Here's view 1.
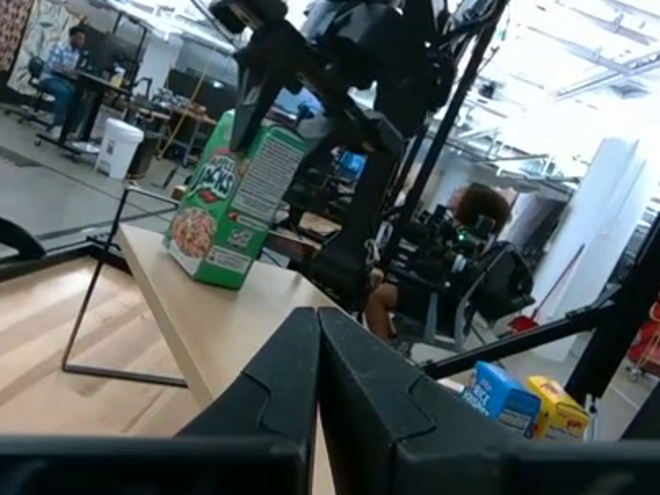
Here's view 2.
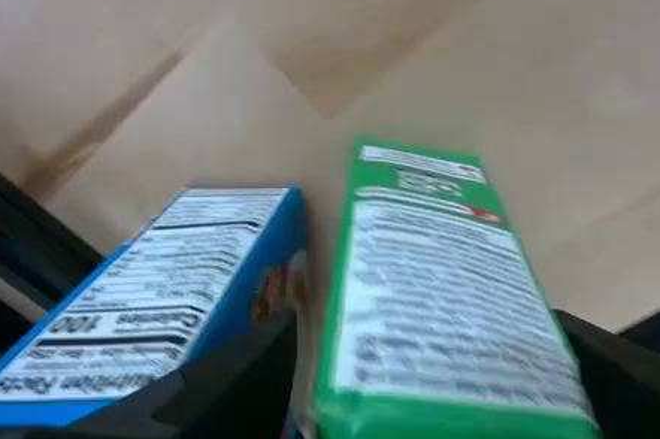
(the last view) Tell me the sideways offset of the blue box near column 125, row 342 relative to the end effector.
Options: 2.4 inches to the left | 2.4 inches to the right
2.4 inches to the left
